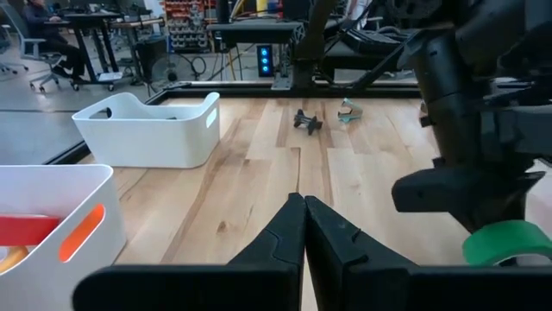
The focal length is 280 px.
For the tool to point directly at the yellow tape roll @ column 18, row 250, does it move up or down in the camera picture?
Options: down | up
down
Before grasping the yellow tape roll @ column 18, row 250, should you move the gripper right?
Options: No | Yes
No
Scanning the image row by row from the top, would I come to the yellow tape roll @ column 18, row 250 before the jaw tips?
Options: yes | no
no
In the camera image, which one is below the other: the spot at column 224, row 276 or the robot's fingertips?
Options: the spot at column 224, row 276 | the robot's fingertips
the spot at column 224, row 276
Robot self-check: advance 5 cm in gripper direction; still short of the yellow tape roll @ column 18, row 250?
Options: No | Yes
Yes
